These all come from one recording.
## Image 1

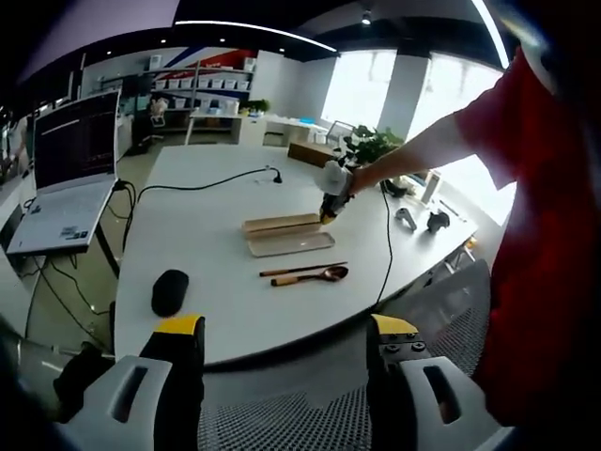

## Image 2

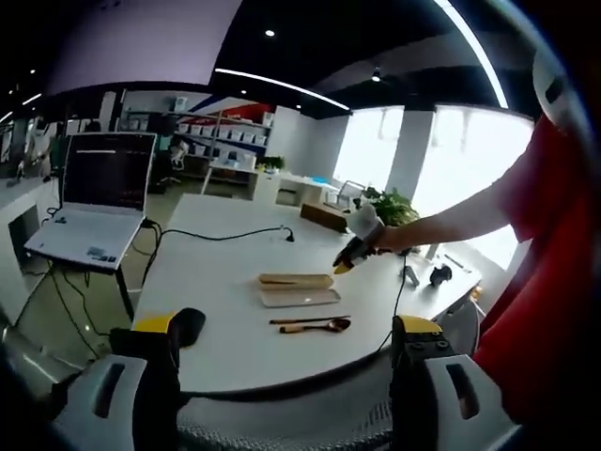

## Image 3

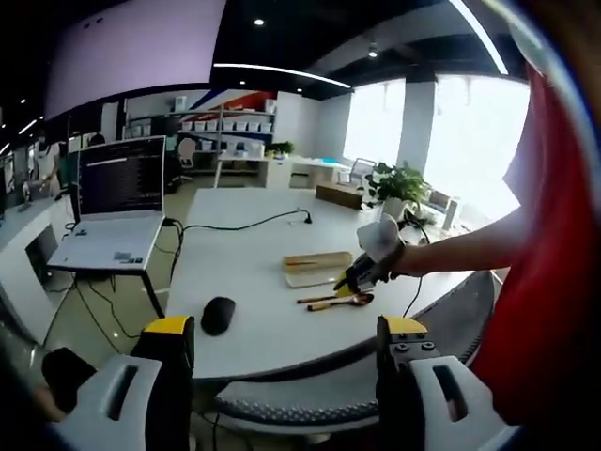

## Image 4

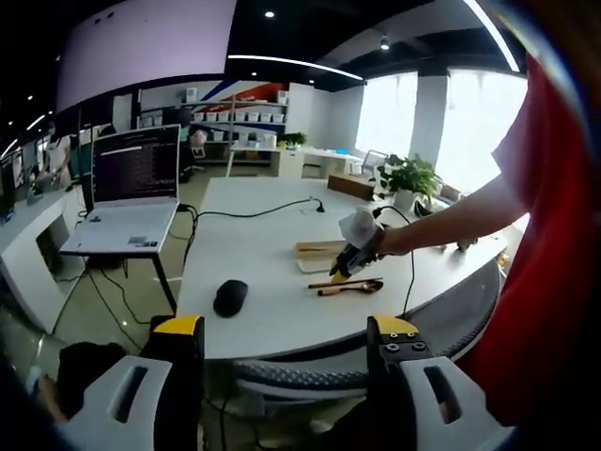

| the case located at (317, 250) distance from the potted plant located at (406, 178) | 85.3 cm. |
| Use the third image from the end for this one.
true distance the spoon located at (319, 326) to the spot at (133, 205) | 60.9 cm. |
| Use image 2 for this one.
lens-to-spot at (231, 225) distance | 88.7 cm. |
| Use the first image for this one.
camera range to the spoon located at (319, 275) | 43.3 cm. |
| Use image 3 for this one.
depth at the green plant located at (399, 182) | 108.4 cm. |
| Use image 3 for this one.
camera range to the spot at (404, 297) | 50.0 cm. |
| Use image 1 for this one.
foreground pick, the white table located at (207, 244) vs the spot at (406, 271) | The white table located at (207, 244). |
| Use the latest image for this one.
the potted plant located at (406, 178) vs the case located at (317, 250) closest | The case. |
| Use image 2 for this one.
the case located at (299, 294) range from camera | 54.7 cm. |
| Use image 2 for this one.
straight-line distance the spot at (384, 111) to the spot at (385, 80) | 79.4 cm. |
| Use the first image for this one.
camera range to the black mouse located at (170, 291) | 28.6 cm. |
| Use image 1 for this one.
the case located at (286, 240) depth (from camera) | 51.9 cm. |
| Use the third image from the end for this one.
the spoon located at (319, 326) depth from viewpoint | 43.9 cm. |
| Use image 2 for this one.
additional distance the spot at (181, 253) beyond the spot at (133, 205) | 13.4 cm. |
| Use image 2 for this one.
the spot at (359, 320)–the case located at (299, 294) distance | 19.0 cm. |
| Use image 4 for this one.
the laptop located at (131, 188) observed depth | 46.8 cm. |
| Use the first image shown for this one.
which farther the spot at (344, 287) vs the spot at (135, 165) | The spot at (135, 165). |
